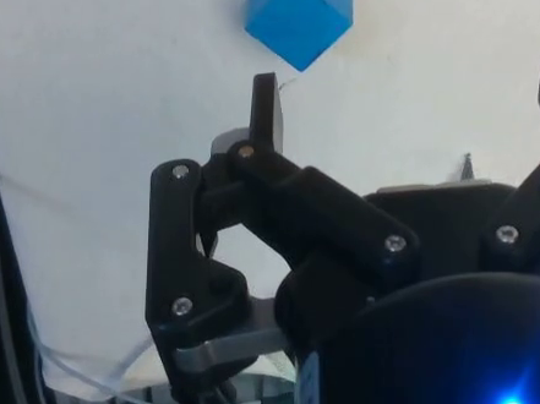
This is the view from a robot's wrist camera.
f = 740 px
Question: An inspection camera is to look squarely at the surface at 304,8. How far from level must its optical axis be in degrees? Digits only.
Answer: 89

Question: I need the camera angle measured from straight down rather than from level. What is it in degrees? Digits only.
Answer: 42

